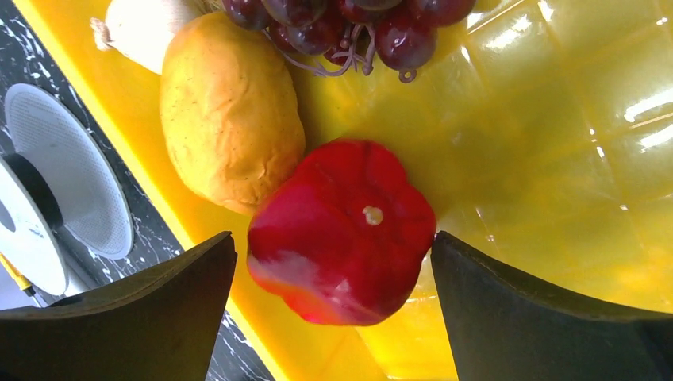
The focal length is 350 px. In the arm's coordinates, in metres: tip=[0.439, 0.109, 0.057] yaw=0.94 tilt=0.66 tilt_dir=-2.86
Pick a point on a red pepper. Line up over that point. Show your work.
Red pepper: pixel (342, 230)
Spot straight below the gripper: (332, 238)
Gap right in the image ≈ 0.013 m
Gap up in the image ≈ 0.017 m
Image right, in the arm's axes = (cos(yaw), sin(yaw)) = (cos(0.94), sin(0.94)) = (0.590, 0.808)
Image up, in the arm's axes = (-sin(yaw), cos(yaw)) = (-0.808, 0.590)
Move = gap right × image right + gap up × image up = 0.013 × (0.590, 0.808) + 0.017 × (-0.808, 0.590) = (-0.006, 0.021) m
New position = tip + move = (0.439, 0.109) + (-0.006, 0.021) = (0.433, 0.130) m
Length of the move = √((-0.006)² + 0.021²) = 0.022 m
Lined up to begin with (within 0.02 m)? 0.022 ≥ 0.02, so no
